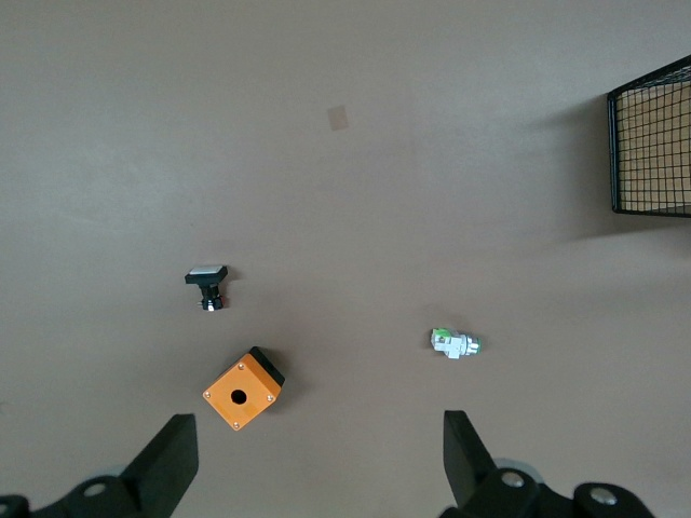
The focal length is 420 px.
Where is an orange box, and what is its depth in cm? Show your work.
Pixel: (248, 387)
Endpoints: (219, 412), (273, 366)
Size in pixels = √((273 - 219)² + (412 - 366)²) = 71 px
Actual size ≈ 9.5 cm
Depth = focal length · actual size / size in pixels = 420 · 9.5 / 71 = 56.2 cm
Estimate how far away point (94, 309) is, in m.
0.623
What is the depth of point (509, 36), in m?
0.529
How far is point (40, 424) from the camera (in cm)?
66.0
